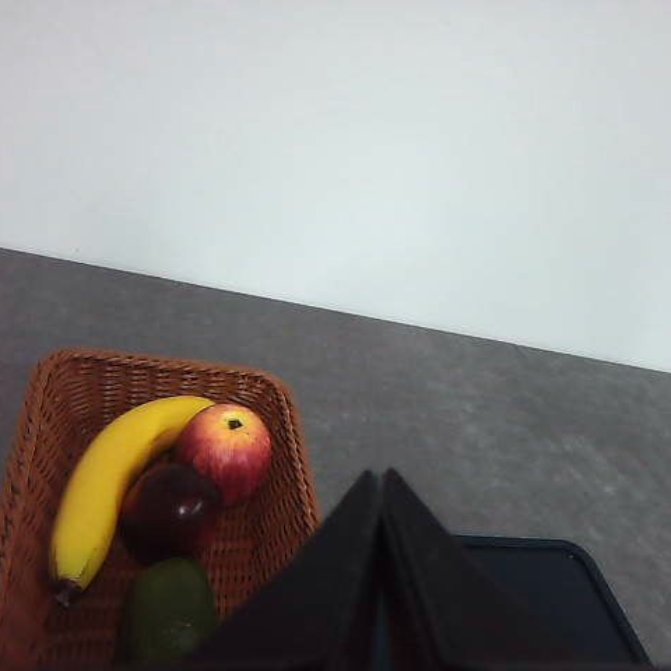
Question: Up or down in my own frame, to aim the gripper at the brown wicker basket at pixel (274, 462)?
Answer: Down.

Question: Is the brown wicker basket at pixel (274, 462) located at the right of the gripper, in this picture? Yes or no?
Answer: No.

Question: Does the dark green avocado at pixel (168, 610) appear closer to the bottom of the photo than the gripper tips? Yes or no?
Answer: Yes.

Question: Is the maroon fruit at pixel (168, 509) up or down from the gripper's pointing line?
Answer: Down.

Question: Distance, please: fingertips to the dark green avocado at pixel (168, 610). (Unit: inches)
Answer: 11.2 inches.

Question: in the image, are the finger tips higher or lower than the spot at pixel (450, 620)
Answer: Higher.

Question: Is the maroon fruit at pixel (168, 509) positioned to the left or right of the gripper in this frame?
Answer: Left.

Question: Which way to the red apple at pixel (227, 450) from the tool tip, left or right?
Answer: Left.

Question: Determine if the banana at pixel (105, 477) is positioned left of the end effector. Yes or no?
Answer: Yes.

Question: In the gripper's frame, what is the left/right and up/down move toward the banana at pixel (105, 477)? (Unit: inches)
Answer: 7.3 inches left, then 6.5 inches down.

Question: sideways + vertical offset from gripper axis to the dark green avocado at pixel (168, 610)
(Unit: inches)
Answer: 4.7 inches left, then 7.6 inches down.

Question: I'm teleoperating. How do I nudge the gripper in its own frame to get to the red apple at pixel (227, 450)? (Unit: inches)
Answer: 4.4 inches left, then 6.5 inches down, then 11.5 inches forward.

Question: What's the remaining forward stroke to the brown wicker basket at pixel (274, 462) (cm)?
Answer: 33.3 centimeters.

